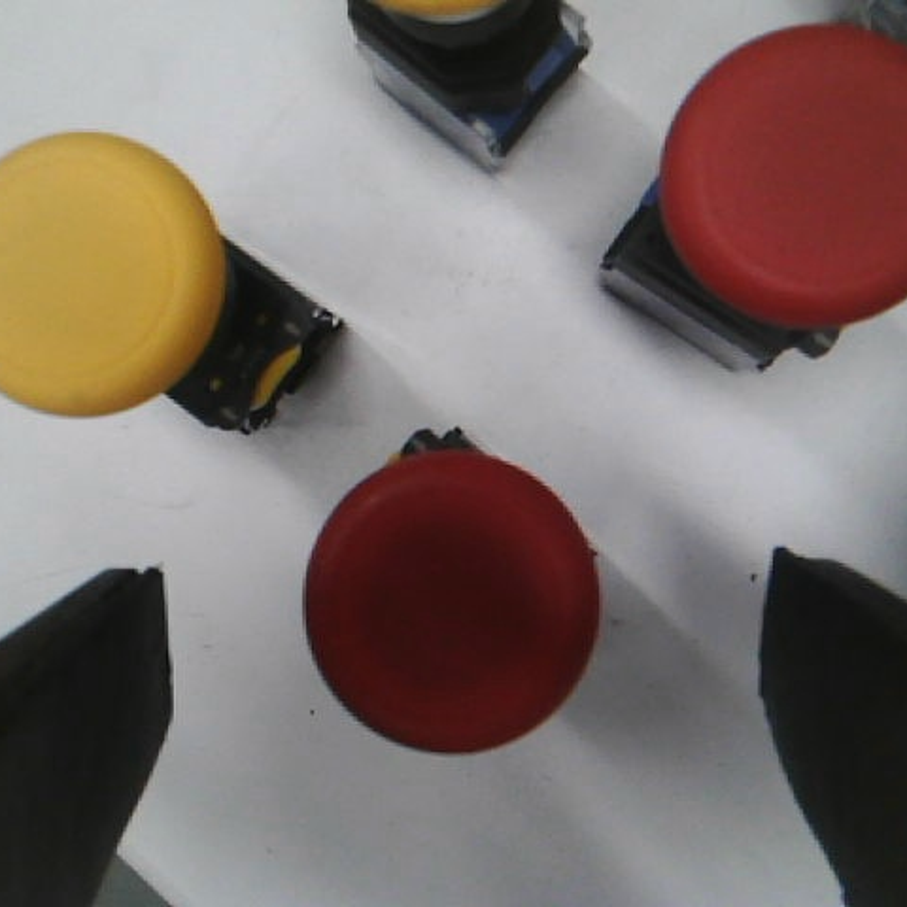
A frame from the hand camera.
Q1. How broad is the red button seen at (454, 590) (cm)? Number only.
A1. 3.8

